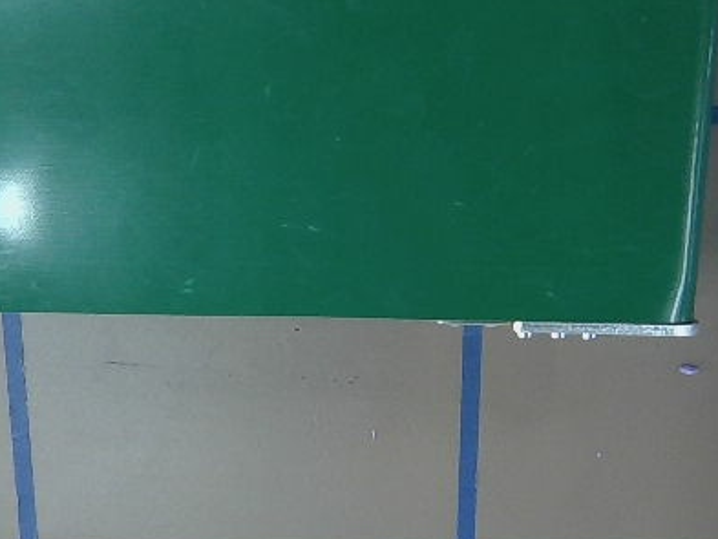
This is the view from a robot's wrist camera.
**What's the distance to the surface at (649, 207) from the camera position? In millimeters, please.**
362 millimeters

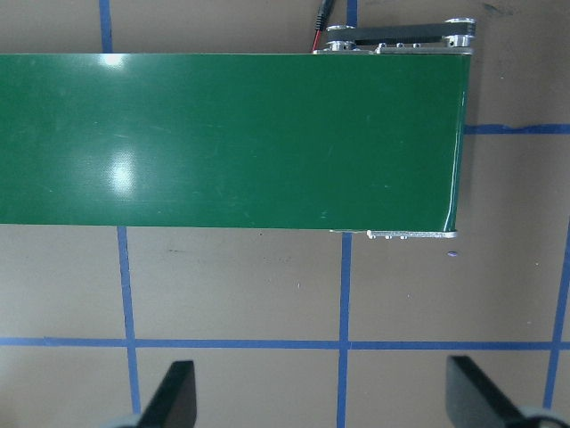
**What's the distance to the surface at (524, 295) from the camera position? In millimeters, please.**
459 millimeters

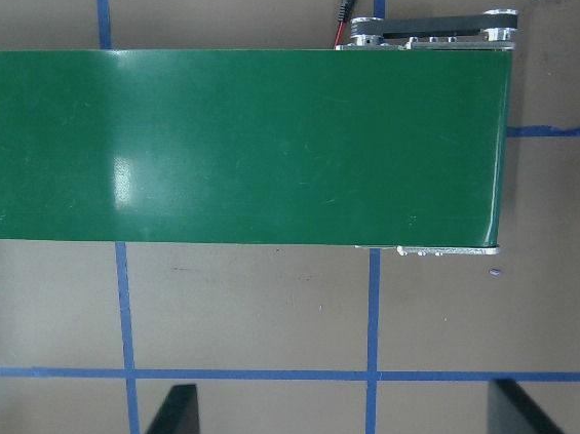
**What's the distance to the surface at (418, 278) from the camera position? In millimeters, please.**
456 millimeters

